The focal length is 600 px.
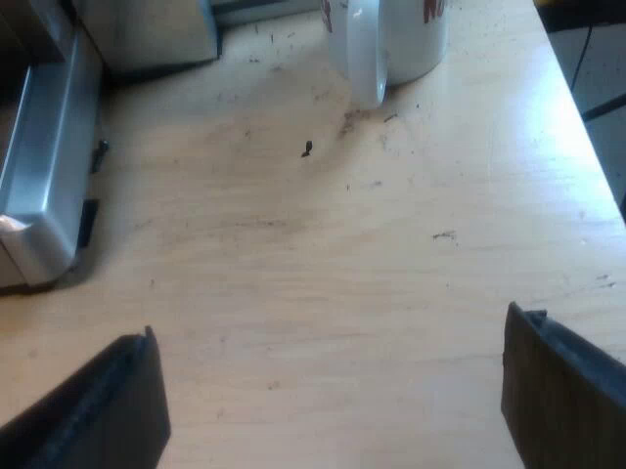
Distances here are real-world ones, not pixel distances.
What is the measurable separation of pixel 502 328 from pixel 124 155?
26.3cm

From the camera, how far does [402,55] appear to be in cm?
36.8

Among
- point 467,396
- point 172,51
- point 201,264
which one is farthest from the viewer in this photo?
point 172,51

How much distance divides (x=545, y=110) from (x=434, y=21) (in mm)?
85

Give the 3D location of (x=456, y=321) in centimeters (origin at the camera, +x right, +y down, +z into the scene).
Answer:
(6.6, 3.8, 29.3)

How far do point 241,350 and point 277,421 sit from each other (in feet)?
0.140

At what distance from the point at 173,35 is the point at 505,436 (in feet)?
1.063

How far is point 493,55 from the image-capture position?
39.0 centimetres

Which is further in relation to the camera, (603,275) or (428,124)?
(428,124)

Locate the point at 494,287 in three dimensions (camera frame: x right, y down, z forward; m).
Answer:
(0.086, 0.021, 0.300)

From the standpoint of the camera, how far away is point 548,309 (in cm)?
28.8

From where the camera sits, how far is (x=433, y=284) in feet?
1.006

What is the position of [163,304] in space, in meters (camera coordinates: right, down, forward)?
(-0.087, 0.032, 0.328)

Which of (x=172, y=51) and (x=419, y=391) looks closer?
(x=419, y=391)

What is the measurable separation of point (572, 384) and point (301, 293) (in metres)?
0.236

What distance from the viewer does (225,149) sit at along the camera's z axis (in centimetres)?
38.5

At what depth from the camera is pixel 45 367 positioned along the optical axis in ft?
1.047

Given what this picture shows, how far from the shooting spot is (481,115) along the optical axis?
14.32 inches

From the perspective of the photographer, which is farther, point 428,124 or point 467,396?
point 428,124

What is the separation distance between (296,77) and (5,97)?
0.181 m

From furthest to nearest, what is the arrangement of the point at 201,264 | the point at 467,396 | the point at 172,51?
the point at 172,51 → the point at 201,264 → the point at 467,396

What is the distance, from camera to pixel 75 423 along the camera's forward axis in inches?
2.92

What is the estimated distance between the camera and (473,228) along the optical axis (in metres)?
0.321
